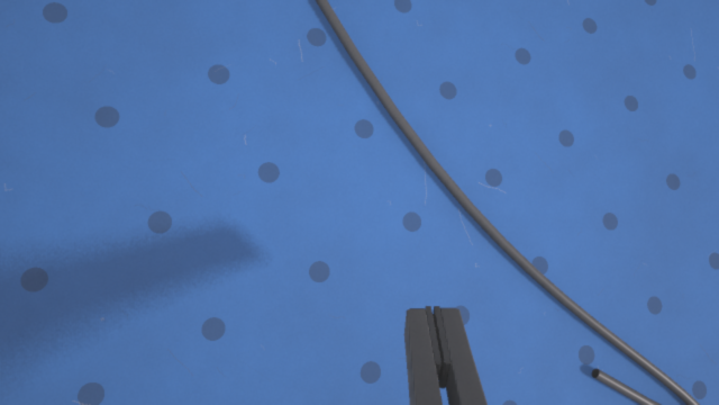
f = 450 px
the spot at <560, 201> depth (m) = 0.215
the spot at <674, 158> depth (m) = 0.234
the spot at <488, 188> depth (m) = 0.207
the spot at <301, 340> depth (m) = 0.178
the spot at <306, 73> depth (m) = 0.195
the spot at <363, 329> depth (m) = 0.185
